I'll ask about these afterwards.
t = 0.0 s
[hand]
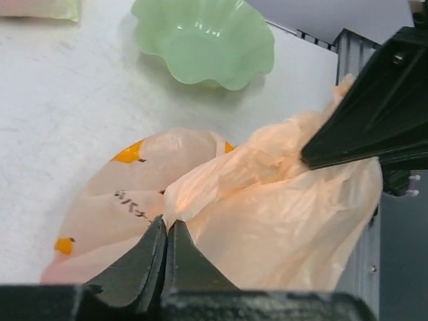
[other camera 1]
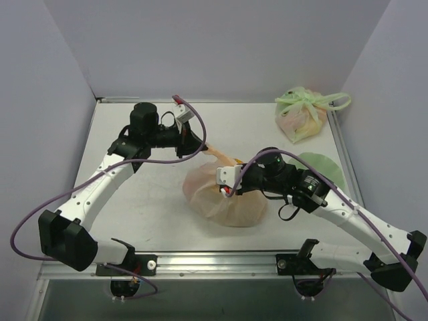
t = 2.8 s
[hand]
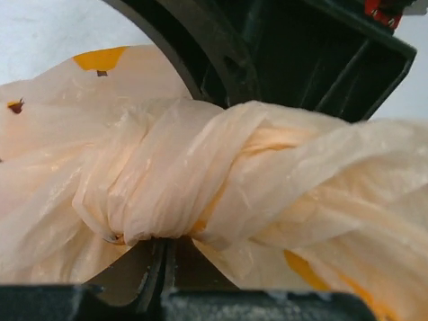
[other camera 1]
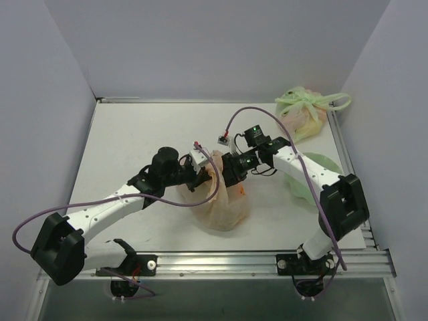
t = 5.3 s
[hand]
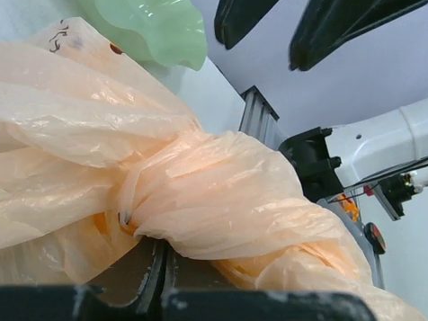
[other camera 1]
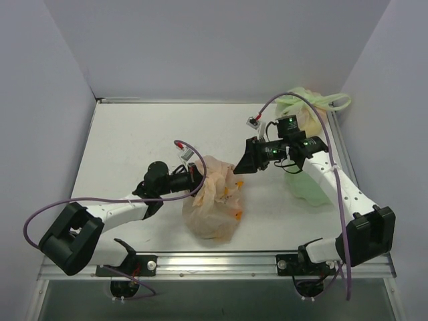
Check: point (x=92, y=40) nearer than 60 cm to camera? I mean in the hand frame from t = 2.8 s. Yes.
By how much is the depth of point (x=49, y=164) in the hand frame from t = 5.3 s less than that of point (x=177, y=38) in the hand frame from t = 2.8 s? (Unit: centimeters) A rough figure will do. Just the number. 2
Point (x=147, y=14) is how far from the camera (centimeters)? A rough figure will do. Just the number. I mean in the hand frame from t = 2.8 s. 13
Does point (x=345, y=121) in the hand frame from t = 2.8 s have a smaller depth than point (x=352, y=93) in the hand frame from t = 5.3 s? Yes.
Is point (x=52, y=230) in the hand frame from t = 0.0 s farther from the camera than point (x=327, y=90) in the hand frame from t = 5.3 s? No.
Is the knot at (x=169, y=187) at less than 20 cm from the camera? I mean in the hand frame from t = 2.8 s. Yes.
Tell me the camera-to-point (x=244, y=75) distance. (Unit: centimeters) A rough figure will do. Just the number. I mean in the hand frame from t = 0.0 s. 58
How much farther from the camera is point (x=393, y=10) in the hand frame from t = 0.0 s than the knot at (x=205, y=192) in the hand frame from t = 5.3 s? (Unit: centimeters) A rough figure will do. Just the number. 60
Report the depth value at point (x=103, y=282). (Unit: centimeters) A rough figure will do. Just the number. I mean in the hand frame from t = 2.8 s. 8
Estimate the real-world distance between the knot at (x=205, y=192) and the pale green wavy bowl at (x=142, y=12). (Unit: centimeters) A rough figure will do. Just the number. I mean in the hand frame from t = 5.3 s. 49
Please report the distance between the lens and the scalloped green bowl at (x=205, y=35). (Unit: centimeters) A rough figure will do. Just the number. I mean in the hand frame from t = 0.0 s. 63
